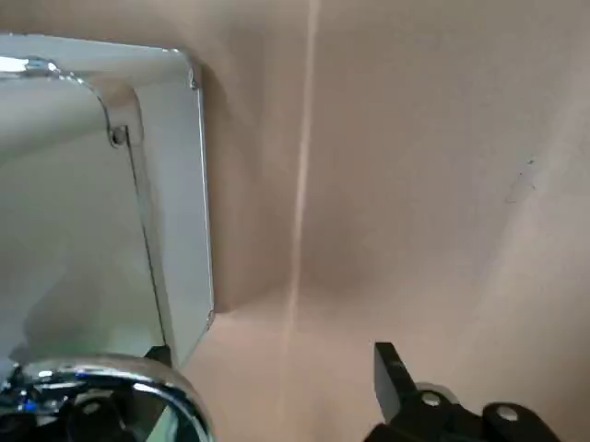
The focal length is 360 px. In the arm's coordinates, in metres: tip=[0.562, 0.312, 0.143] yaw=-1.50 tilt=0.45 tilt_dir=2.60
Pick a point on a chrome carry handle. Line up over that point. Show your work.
Chrome carry handle: pixel (38, 387)
Where the gripper would land: (333, 213)
Offset right in the image: about -0.073 m
Offset up in the image: about 0.010 m (measured parallel to the ground, though from here the point appears below the landing spot)
Image right, in the arm's axes = (cos(yaw), sin(yaw)) = (cos(-1.50), sin(-1.50)) = (0.071, -0.997)
Image up, in the arm's axes = (-sin(yaw), cos(yaw)) = (0.997, 0.071)
Move = offset right * image right + offset up * image up = -0.073 * (0.071, -0.997) + 0.010 * (0.997, 0.071) = (0.005, 0.073) m
Target = tip + move = (0.562, 0.312) + (0.005, 0.073) = (0.567, 0.385) m
Length of the move = sqrt(0.005^2 + 0.073^2) = 0.073 m
Lined up already (within 0.02 m)? 0.073 >= 0.02, so no
